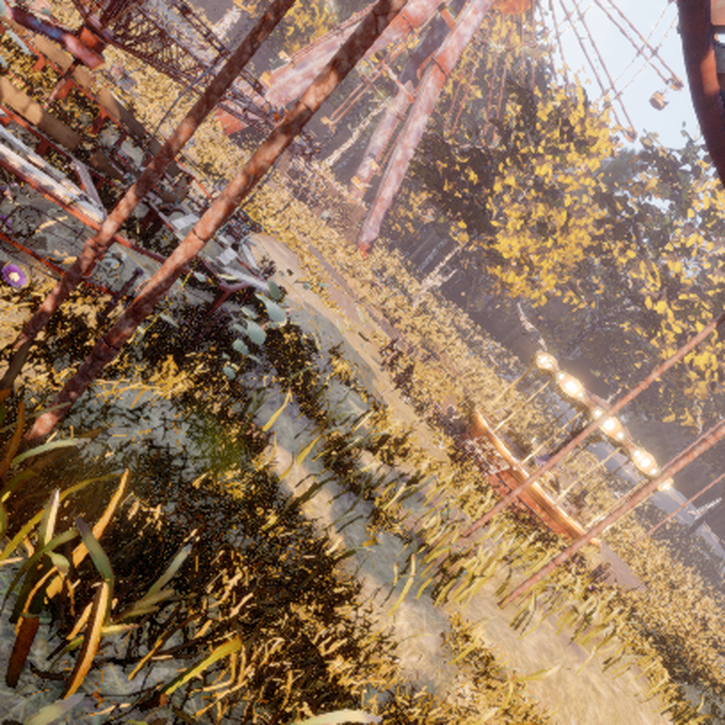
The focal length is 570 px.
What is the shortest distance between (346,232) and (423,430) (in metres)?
35.9

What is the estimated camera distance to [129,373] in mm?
8805

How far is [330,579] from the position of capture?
27.8 ft

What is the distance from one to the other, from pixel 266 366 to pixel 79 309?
4819 millimetres

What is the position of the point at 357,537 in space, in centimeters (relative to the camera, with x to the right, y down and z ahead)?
(-10, 328, 1028)

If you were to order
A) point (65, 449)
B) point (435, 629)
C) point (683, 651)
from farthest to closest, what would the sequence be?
point (683, 651), point (435, 629), point (65, 449)

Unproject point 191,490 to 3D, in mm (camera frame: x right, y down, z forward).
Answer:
(-2311, 1770, 7611)

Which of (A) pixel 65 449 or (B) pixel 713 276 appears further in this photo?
(B) pixel 713 276

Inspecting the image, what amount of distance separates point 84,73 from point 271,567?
15151mm

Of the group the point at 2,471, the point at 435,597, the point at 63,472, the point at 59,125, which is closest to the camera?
the point at 2,471

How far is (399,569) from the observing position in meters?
10.3

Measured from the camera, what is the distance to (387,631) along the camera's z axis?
28.0 ft

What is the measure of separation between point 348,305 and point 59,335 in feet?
70.3

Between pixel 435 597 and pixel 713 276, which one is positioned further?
pixel 713 276

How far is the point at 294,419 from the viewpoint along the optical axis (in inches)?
474

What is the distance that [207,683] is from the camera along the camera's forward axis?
144 inches

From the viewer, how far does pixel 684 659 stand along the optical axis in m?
20.0

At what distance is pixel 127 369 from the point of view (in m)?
8.12

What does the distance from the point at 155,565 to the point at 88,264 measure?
3717mm

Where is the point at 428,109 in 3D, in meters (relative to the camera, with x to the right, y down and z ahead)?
(5.36, -20.00, 48.48)

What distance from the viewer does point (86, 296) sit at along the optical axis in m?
9.72

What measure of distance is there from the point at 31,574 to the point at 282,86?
4686 cm

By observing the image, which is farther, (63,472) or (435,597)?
(435,597)
